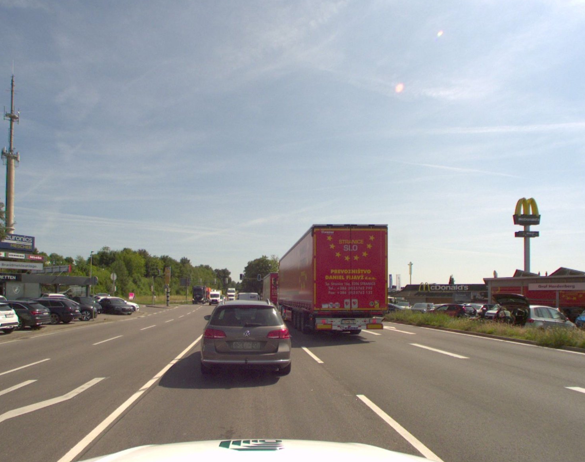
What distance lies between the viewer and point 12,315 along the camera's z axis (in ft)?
51.1

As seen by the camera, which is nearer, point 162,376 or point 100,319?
point 162,376

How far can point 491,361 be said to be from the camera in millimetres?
9183

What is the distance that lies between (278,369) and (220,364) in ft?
4.13

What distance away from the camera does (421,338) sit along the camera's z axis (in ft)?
46.0

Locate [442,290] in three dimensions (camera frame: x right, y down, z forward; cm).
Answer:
(2048, 849, 5616)

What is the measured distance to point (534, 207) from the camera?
4998cm

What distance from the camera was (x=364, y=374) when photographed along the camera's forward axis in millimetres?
7351

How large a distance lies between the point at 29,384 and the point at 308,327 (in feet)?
34.6

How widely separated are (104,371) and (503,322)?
15.6 m

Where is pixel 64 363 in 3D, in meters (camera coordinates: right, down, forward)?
(-5.47, 3.08, 8.26)

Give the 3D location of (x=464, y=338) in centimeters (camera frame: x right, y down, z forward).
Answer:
(601, 382, 1409)

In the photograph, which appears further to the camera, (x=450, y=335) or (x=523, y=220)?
(x=523, y=220)

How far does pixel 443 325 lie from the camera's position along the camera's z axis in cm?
1838

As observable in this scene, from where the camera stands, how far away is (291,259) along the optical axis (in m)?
19.4

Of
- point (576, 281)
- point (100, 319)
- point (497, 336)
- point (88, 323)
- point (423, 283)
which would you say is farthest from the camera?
point (423, 283)

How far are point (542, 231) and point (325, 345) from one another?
4629cm

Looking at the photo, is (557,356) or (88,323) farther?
(88,323)

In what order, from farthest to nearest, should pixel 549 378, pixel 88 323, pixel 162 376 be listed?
1. pixel 88 323
2. pixel 549 378
3. pixel 162 376

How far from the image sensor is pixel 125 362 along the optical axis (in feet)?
27.7

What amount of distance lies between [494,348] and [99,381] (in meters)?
10.5

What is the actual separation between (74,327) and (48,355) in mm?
10404

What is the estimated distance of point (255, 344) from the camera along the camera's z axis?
647cm
